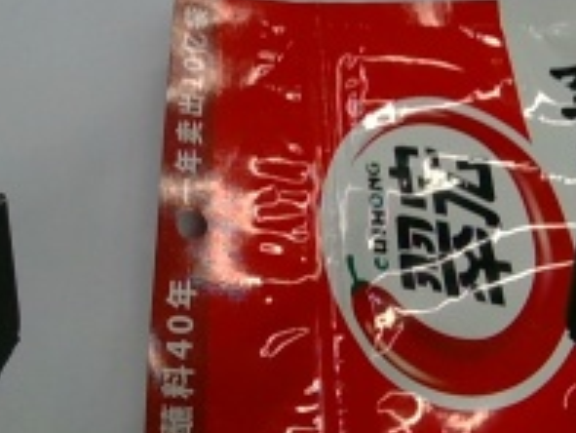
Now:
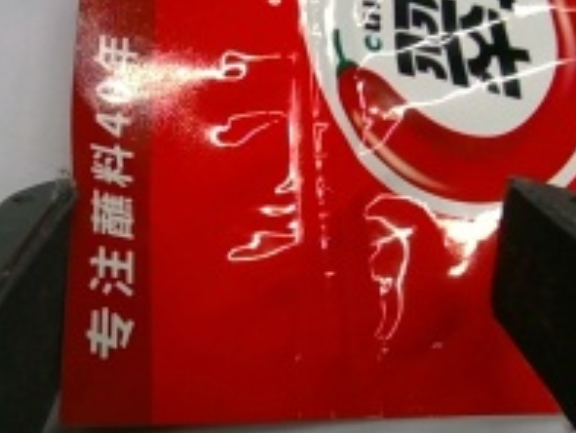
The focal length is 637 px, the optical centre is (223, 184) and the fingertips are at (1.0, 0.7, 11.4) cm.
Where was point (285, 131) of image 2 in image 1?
[310, 342]
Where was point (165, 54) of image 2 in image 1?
[217, 288]
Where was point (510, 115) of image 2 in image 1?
[496, 320]
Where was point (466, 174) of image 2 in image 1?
[461, 371]
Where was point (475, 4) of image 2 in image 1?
[465, 225]
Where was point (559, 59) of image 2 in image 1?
[537, 267]
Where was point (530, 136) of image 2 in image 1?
[514, 337]
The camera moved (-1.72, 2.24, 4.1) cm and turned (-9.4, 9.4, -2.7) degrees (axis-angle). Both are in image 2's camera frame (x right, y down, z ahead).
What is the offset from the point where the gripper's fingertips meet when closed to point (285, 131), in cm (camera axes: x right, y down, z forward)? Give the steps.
Match in image 1: (310, 342)
Lens distortion: small
Corrected for the turn = (310, 342) rotated by (9.4, -9.4, 2.7) degrees = (199, 235)
Shift in y = 235 − 131 = 104 px
Pixels from centre = 235 − 184 = 51 px
Depth = (focal length × move down − pixels from centre × move ahead) / shift = (637 × 2.24 − 51 × 4.1) / 104 = (1426.88 − 209.1) / 104 = 1217.78 / 104 = 11.7 cm
Right of the camera = (x − centre x) × depth / focal length = (285 − 223) × 11.7 / 637 = 1.1 cm
Down from the camera = (y − centre y) × depth / focal length = (131 − 184) × 11.7 / 637 = -1.0 cm
Offset = (right, down, depth) − fingertips = (1.1, -1.0, 11.7) − (1.0, 0.7, 11.4) = (0.1, -1.7, 0.3) cm
If I closed now, would that point be between the fingertips? maybe
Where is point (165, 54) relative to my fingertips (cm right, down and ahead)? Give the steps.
Match in image 1: (217, 288)
Lens distortion: small
Corrected for the turn = (217, 288) rotated by (9.4, -9.4, 2.7) degrees = (109, 180)
Shift in y = 180 − 54 = 126 px
Pixels from centre = 180 − 184 = -4 px
Depth = (focal length × move down − pixels from centre × move ahead) / shift = (637 × 2.24 − (-4) × 4.1) / 126 = (1426.88 − (-16.4)) / 126 = 1443.28 / 126 = 11.5 cm
Right of the camera = (x − centre x) × depth / focal length = (165 − 223) × 11.5 / 637 = -1.0 cm
Down from the camera = (y − centre y) × depth / focal length = (54 − 184) × 11.5 / 637 = -2.3 cm
Offset = (right, down, depth) − fingertips = (-1.0, -2.3, 11.5) − (1.0, 0.7, 11.4) = (-2.0, -3.0, 0.1) cm
If I closed now, would that point be between the fingertips? no
